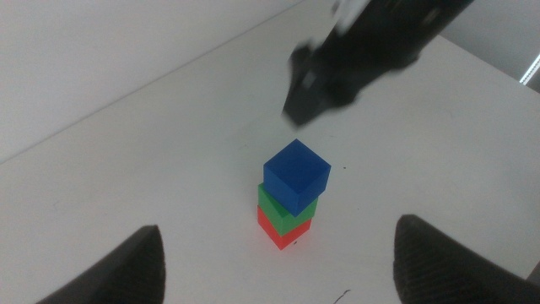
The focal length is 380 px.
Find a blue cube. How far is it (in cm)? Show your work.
Location: (295, 170)
Endpoints: (276, 155), (317, 197)
Apparent span = sqrt((317 - 276)^2 + (197 - 155)^2) = 59 px
Real span: about 6.3 cm
Depth = focal length * real span / apparent span = 380 * 6.3 / 59 = 40.6 cm
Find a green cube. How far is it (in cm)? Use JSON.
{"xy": [283, 222], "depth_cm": 42.1}
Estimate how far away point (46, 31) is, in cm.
49.8
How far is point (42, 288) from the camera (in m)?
0.454
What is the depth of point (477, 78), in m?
0.691
